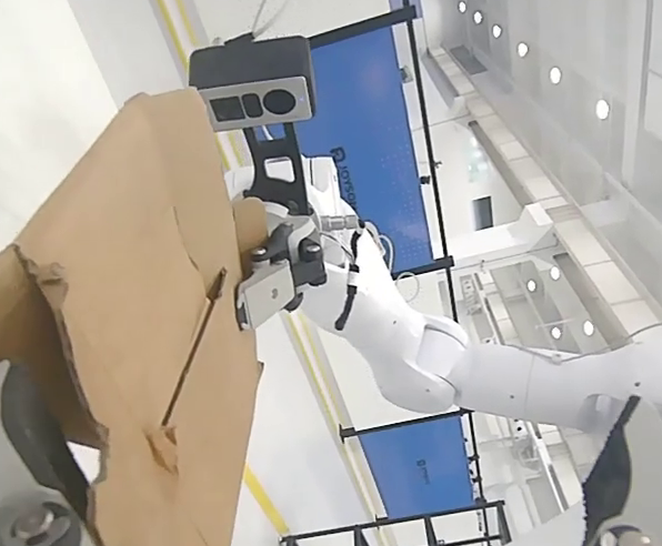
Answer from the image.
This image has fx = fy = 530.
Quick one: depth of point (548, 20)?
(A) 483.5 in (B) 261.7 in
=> (B) 261.7 in
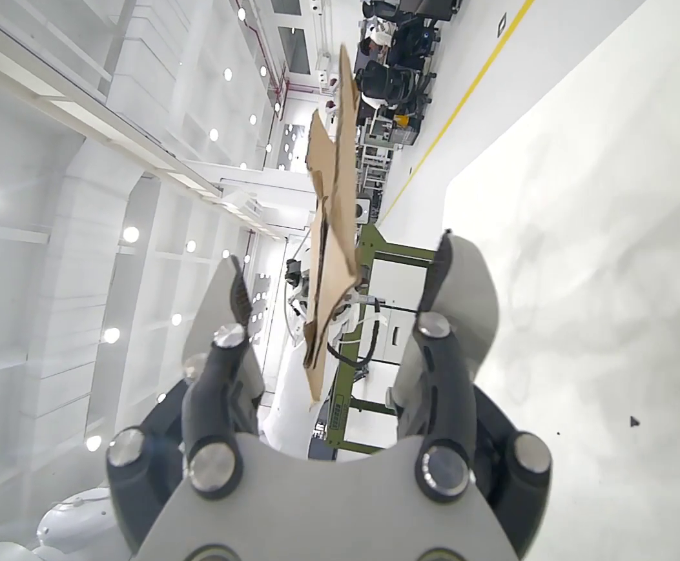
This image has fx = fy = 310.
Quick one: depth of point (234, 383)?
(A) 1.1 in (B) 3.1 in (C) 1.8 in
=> (B) 3.1 in
